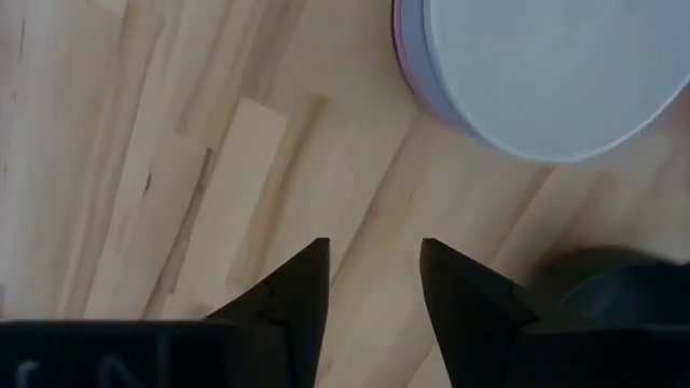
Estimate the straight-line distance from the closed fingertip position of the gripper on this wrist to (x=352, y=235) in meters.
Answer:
0.22

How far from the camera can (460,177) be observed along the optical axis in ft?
1.05

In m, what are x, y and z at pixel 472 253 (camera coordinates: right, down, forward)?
(0.126, 0.057, 0.351)

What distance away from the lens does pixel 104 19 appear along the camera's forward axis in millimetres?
251

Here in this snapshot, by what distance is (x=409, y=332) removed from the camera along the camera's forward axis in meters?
0.38

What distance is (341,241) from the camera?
1.091 feet

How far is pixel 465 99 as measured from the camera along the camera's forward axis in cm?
16.3

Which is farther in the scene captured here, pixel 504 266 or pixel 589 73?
pixel 504 266

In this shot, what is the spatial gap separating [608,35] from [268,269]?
0.993 ft

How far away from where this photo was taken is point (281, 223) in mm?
320

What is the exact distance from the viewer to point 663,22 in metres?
0.16

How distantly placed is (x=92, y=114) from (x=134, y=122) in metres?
0.03

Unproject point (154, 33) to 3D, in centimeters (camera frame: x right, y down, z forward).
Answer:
(-14.3, -12.2, 25.7)

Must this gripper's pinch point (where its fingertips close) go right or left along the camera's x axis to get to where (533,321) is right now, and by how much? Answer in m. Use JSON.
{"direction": "right", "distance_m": 0.021}

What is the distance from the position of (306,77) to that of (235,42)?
0.192 ft

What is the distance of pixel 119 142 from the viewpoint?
28.3 cm

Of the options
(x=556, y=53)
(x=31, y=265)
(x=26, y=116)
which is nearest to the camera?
(x=556, y=53)

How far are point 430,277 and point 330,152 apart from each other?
0.22 metres

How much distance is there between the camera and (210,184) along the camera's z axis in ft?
0.99

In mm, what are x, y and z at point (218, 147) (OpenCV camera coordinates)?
(-108, -42, 291)

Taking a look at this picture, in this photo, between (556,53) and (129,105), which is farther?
(129,105)

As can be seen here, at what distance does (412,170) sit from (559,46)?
0.531ft

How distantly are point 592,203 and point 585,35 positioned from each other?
0.24 meters

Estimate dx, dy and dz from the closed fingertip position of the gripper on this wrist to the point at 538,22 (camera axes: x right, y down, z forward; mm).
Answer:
(78, -100, 50)

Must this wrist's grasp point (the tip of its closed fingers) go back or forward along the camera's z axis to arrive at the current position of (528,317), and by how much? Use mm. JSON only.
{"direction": "back", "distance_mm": 50}

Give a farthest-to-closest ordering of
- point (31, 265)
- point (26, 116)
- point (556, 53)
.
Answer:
point (31, 265)
point (26, 116)
point (556, 53)

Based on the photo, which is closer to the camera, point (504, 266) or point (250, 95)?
point (250, 95)
